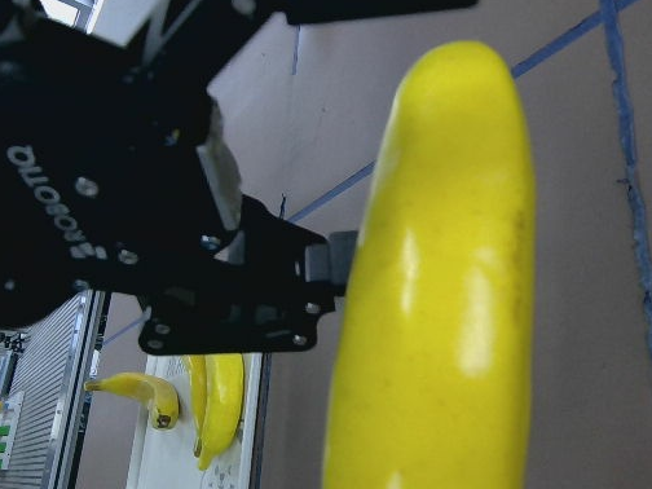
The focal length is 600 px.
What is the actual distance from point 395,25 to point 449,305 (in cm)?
48.4

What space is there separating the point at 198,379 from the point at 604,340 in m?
0.48

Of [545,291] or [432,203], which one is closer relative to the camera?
[432,203]

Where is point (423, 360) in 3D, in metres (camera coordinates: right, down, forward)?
(0.020, 0.023, 0.119)

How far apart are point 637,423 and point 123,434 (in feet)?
2.87

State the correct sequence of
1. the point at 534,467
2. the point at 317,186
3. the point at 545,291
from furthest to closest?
the point at 317,186 > the point at 545,291 > the point at 534,467

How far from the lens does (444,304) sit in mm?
122

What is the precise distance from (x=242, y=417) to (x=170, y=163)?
0.49 m

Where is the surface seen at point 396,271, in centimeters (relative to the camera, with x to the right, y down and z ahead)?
(1.5, 0.6, 13.0)

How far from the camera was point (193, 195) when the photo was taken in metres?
0.18

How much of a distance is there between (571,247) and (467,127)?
21.2cm

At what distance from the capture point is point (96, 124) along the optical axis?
160 mm

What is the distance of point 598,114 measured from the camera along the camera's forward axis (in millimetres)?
333

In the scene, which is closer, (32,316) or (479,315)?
(479,315)

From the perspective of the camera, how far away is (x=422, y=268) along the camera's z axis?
0.415 feet

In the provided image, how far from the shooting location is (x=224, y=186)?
0.18 metres

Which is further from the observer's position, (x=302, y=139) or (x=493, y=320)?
(x=302, y=139)

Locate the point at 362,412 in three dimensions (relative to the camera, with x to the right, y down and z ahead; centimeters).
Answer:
(0.8, 3.5, 12.3)

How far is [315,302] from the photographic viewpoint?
0.802 feet

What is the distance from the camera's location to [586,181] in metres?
0.33

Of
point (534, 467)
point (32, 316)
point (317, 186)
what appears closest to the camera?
point (32, 316)

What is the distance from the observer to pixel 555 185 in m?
0.34

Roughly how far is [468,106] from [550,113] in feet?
0.81
